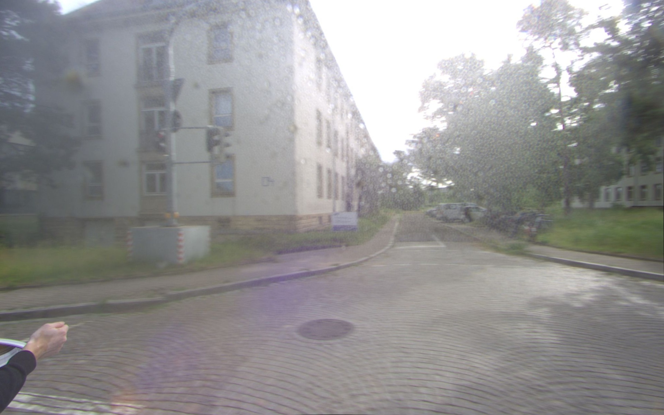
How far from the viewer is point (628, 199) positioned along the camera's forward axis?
2089 inches

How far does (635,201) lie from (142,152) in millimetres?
65091

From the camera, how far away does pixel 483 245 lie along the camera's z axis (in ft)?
45.0

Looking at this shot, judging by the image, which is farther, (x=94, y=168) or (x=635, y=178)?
(x=635, y=178)

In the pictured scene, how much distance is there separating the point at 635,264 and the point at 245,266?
32.5ft

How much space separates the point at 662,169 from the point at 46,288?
210 feet

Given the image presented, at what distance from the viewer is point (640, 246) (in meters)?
9.96

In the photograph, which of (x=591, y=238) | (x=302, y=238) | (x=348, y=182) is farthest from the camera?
(x=348, y=182)

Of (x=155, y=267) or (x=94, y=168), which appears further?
(x=94, y=168)

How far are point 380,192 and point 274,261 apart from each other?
1066 inches

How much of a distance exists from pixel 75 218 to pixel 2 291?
17020mm

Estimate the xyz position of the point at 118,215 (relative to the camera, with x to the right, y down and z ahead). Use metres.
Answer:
(-12.65, 0.10, 20.03)

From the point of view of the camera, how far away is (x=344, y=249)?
13.0 m

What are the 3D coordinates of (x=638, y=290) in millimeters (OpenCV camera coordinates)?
(5573, 1337, 6172)

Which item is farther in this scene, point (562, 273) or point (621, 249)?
point (621, 249)

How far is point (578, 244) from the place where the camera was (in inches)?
459

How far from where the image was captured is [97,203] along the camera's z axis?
2033cm

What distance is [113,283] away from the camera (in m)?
7.01

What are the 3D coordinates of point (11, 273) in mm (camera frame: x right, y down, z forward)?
(-6800, 1208, 7204)

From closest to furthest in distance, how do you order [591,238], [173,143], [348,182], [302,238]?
1. [173,143]
2. [591,238]
3. [302,238]
4. [348,182]

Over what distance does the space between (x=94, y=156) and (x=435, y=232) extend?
21043 millimetres

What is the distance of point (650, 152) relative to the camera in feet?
136

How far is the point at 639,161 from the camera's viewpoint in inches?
1989
